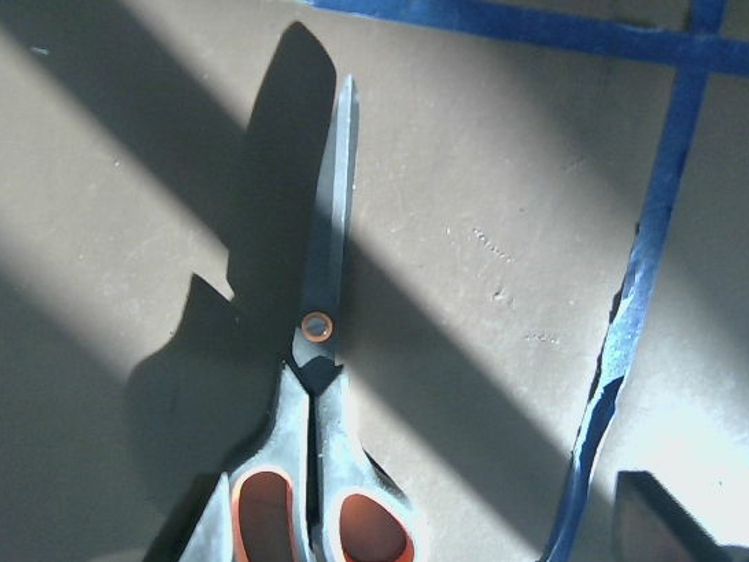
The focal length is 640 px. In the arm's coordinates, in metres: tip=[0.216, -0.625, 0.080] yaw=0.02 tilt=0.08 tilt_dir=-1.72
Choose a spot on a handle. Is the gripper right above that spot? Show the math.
Handle: pixel (373, 531)
Going straight down, the gripper lands at: (413, 376)
Error right in the picture ~ -0.015 m
Error up in the picture ~ -0.060 m
Picture right, in the arm's axes = (cos(yaw), sin(yaw)) = (cos(0.02), sin(0.02)) = (1.000, 0.020)
Picture up, in the arm's axes = (-sin(yaw), cos(yaw)) = (-0.020, 1.000)
Move = error right * picture right + error up * picture up = -0.015 * (1.000, 0.020) + (-0.060) * (-0.020, 1.000) = (-0.014, -0.060) m
Goal = tip + move = (0.216, -0.625) + (-0.014, -0.060) = (0.202, -0.685) m
Distance to move = sqrt((-0.014)**2 + (-0.060)**2) = 0.062 m
Lined up (within 0.02 m)? 0.062 >= 0.02, so no
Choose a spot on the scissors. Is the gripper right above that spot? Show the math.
Scissors: pixel (310, 480)
Going straight down, the gripper lands at: (413, 376)
Error right in the picture ~ -0.038 m
Error up in the picture ~ -0.037 m
Picture right, in the arm's axes = (cos(yaw), sin(yaw)) = (cos(0.02), sin(0.02)) = (1.000, 0.020)
Picture up, in the arm's axes = (-sin(yaw), cos(yaw)) = (-0.020, 1.000)
Move = error right * picture right + error up * picture up = -0.038 * (1.000, 0.020) + (-0.037) * (-0.020, 1.000) = (-0.037, -0.038) m
Goal = tip + move = (0.216, -0.625) + (-0.037, -0.038) = (0.179, -0.663) m
Distance to move = sqrt((-0.037)**2 + (-0.038)**2) = 0.053 m
Lined up (within 0.02 m)? 0.053 >= 0.02, so no
